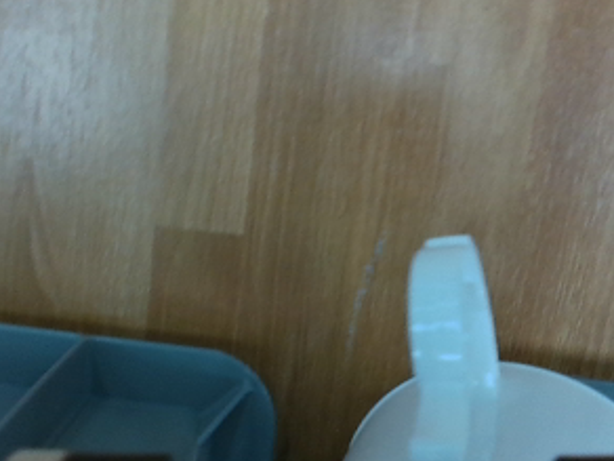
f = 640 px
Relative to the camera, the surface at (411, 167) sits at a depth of 7.6in.
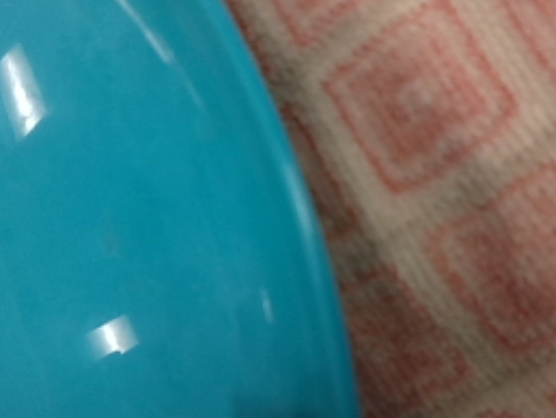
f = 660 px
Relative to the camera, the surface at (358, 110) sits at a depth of 3.3in.
